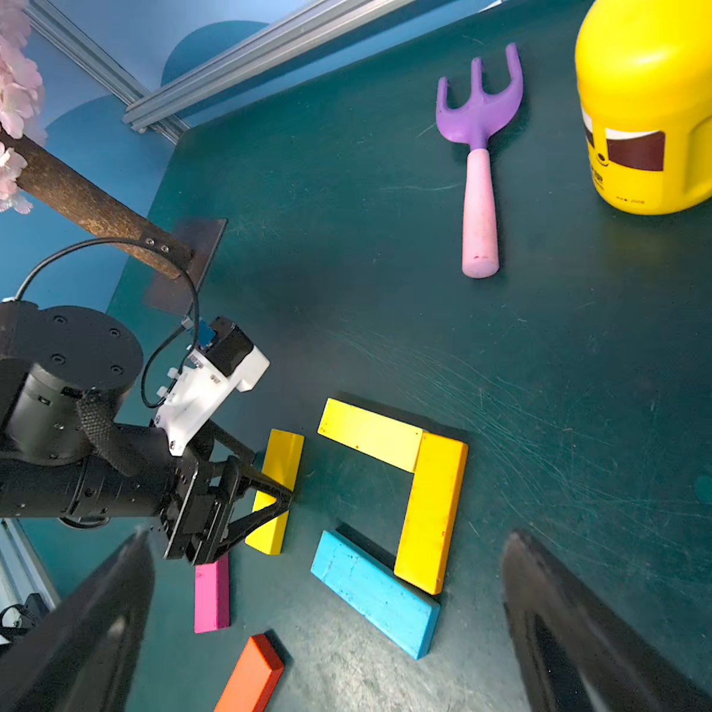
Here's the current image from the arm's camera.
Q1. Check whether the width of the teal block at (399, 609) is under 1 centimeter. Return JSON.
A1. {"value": false}

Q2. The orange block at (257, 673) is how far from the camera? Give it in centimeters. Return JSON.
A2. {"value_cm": 29.6}

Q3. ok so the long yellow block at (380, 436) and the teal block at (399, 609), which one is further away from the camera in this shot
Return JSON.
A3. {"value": "long yellow block"}

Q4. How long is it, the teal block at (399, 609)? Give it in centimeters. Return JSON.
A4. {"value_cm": 9.1}

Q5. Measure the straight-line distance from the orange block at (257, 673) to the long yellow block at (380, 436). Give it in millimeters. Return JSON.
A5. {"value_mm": 187}

